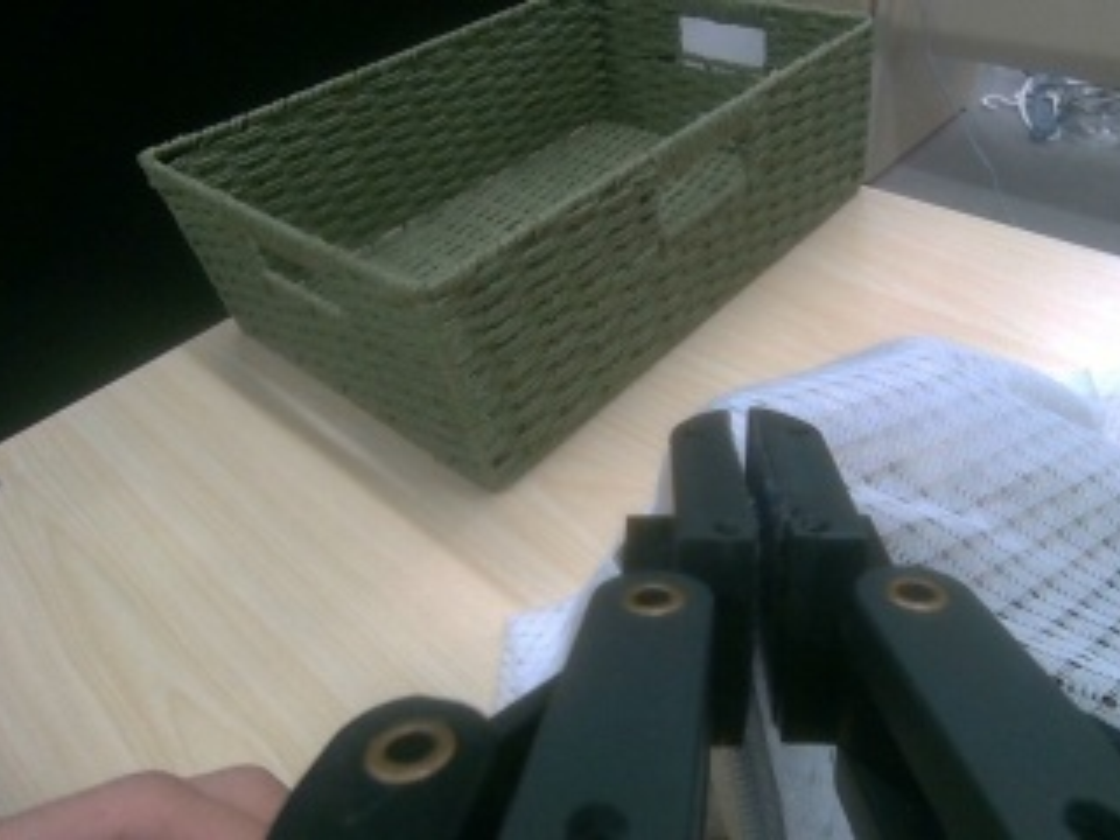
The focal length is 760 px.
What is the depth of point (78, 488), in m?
0.406
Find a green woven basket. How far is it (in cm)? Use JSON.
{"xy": [481, 218], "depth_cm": 56.8}
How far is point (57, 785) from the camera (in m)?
0.292
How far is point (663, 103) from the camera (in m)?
0.630
